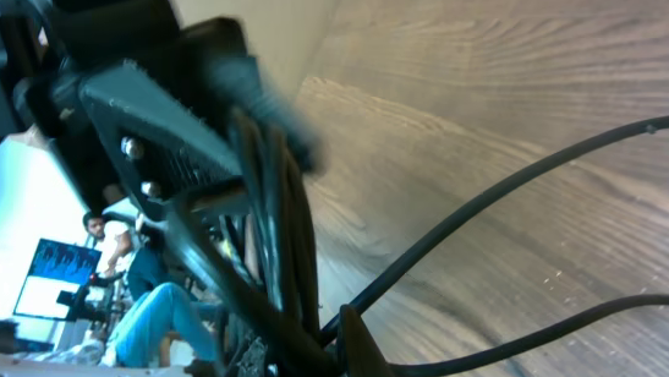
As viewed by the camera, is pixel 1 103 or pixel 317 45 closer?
pixel 1 103

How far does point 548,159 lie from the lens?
339 millimetres

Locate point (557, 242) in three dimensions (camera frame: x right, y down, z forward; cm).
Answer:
(17.2, 4.2, 31.3)

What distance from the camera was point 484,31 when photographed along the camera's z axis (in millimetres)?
454

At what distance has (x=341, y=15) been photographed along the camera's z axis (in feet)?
2.728

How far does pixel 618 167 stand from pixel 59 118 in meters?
0.347

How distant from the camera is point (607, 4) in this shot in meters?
0.341

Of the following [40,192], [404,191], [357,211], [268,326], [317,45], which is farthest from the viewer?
[40,192]

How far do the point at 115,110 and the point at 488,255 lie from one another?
1.057ft

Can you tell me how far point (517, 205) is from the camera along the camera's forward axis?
0.351 meters

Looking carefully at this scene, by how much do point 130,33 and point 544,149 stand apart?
0.328 meters

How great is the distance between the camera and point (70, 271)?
7.857 ft

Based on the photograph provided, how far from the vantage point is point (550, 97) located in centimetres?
35.6

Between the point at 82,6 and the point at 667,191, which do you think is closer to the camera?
the point at 82,6

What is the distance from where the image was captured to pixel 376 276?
47.5 cm

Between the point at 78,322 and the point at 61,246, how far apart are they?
0.560 meters

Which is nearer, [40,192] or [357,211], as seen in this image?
[357,211]

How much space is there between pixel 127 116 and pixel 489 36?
1.392 feet

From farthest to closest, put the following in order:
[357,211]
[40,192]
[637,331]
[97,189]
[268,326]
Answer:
[40,192], [357,211], [637,331], [97,189], [268,326]

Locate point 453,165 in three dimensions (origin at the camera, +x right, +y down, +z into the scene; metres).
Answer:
(0.127, -0.025, 0.429)

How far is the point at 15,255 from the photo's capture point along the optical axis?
3332mm

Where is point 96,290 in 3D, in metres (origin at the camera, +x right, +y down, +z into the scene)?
(-1.432, 0.612, 2.343)

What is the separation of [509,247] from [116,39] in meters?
0.324
